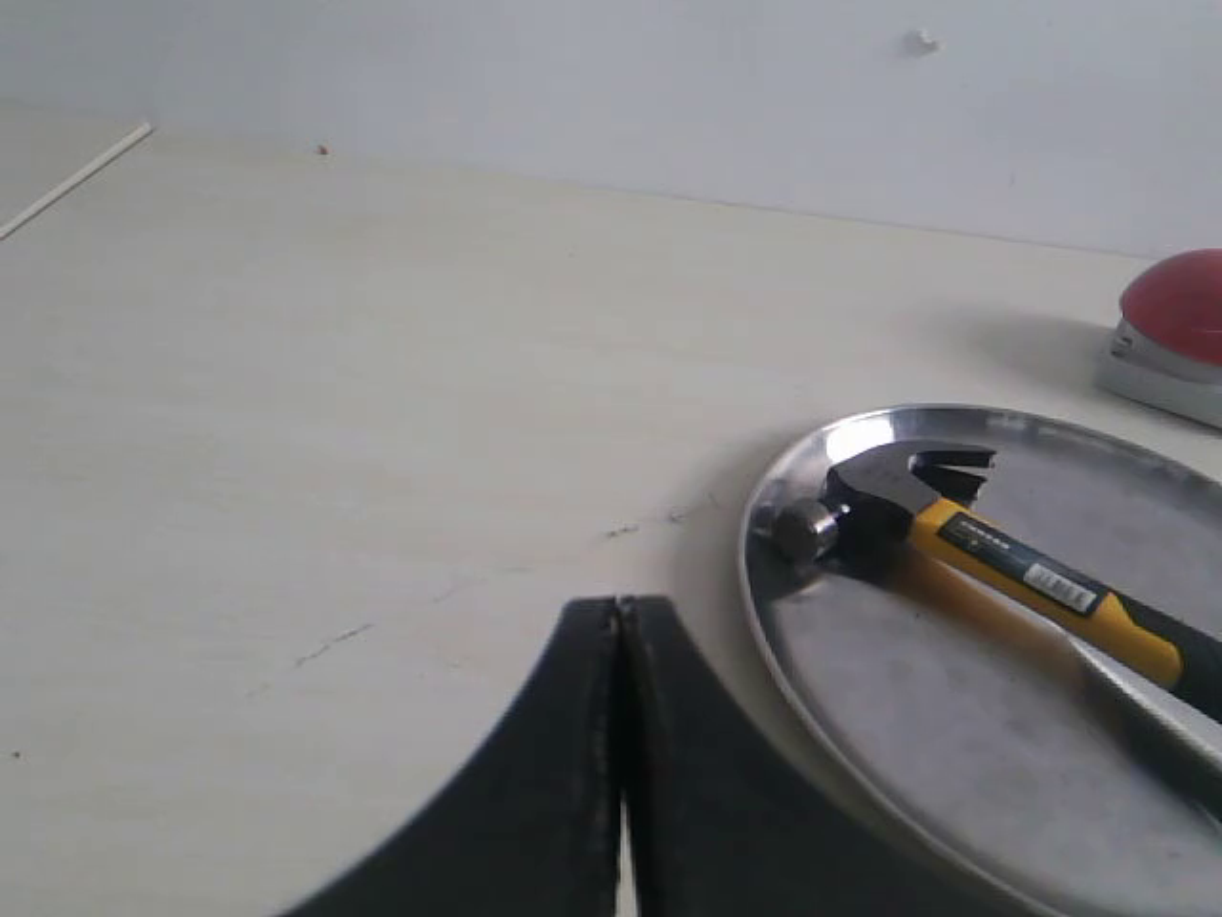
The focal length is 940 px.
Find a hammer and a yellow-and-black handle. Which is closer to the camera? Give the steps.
Hammer: pixel (909, 491), depth ≈ 36.1 cm
Yellow-and-black handle: pixel (1156, 644), depth ≈ 28.7 cm
Compare the depths: 28.7 < 36.1
Answer: yellow-and-black handle
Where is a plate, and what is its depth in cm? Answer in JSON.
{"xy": [961, 707], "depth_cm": 30.9}
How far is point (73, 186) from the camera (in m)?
0.56
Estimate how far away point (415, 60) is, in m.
0.61
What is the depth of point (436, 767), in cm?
27.3
